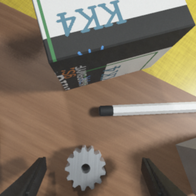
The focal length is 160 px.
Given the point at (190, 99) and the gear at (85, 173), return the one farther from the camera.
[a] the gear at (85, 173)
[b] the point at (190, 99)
b

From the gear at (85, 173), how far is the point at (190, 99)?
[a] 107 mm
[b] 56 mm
a

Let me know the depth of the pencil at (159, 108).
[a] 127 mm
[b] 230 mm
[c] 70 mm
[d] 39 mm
a

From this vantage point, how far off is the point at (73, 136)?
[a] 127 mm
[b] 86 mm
a

